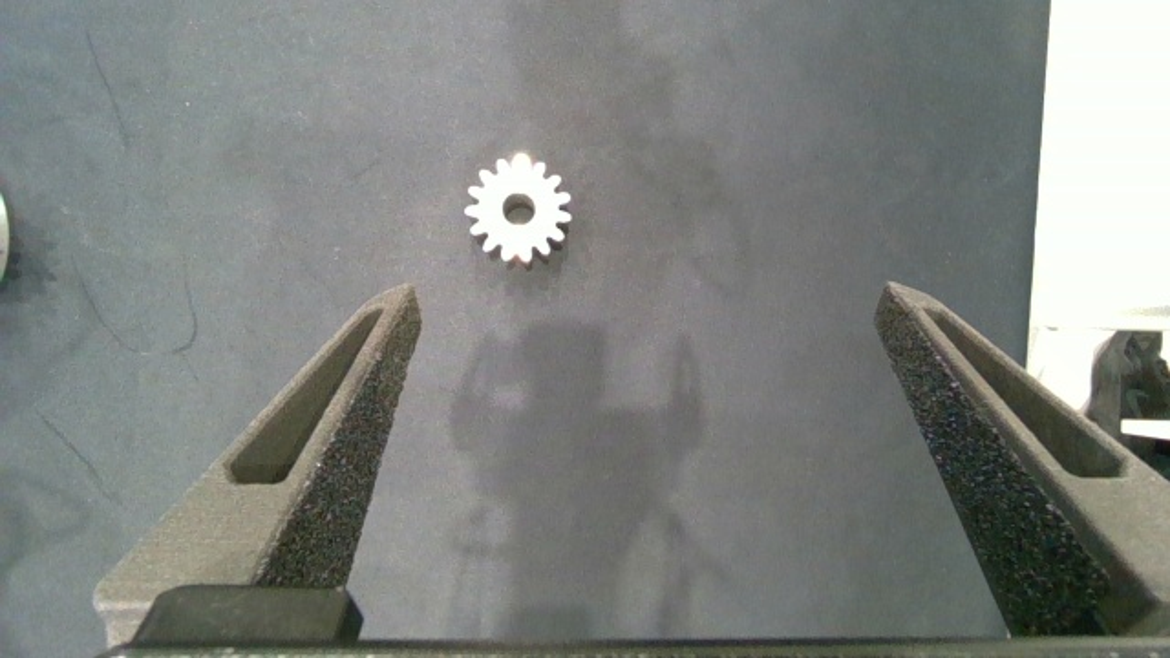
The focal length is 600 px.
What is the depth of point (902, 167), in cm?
33.4
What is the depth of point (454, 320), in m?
0.310
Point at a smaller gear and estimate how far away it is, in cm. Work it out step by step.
Position in the image: (518, 212)
Opposite edges: (496, 172), (545, 254)
Apparent size = sqrt((545 - 496)^2 + (254 - 172)^2) = 96 px
Real size: about 4.6 cm
Depth = focal length * real size / apparent size = 600 * 4.6 / 96 = 28.8 cm
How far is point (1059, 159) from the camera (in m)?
0.344
